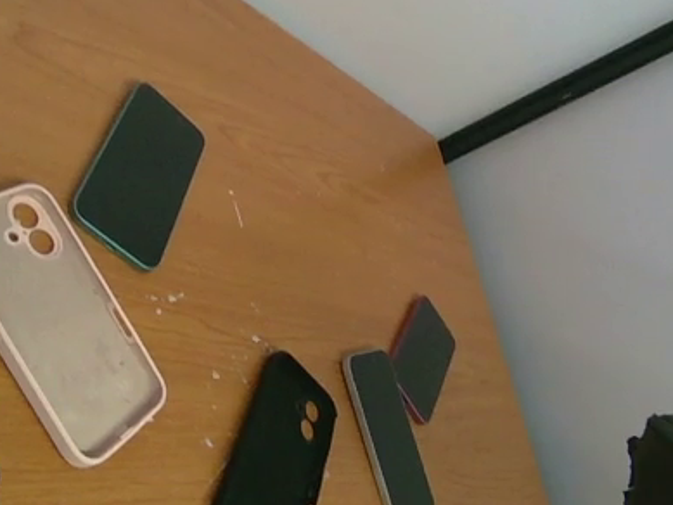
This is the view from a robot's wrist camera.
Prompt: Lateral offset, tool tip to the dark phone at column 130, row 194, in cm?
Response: 11.8 cm to the left

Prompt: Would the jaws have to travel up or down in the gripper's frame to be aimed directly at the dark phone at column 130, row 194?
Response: down

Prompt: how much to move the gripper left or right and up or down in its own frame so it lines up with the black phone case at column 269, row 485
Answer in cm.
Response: 2.5 cm to the left / 27.8 cm down

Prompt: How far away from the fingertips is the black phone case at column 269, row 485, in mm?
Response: 379 mm

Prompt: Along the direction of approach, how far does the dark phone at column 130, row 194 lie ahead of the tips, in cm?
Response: 33.9 cm

